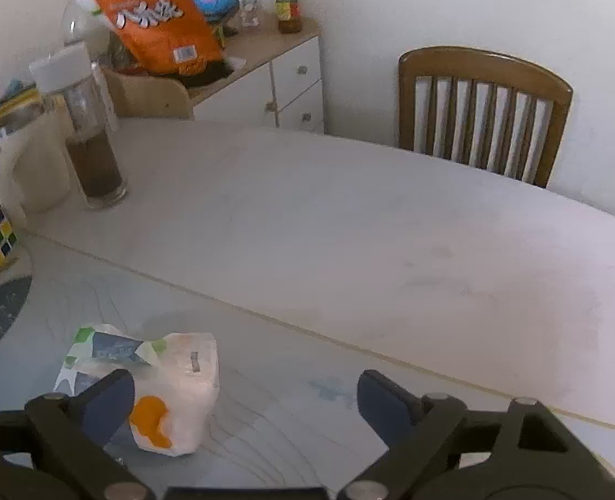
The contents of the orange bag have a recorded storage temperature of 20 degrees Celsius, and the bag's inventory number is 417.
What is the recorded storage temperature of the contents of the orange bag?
The recorded storage temperature is 20 degrees Celsius.

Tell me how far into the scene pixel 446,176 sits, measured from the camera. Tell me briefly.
Estimated at 47.3cm.

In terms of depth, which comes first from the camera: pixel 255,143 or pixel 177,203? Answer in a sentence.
That would be pixel 177,203.

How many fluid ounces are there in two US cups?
There are 16 US fluid ounces in two US cups.

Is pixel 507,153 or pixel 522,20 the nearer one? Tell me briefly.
Pixel 522,20, it seems.

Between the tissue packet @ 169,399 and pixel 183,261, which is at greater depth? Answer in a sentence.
I think pixel 183,261.

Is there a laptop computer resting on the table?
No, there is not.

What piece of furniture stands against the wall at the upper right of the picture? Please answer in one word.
Chair

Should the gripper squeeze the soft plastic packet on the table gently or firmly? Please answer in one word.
Gently

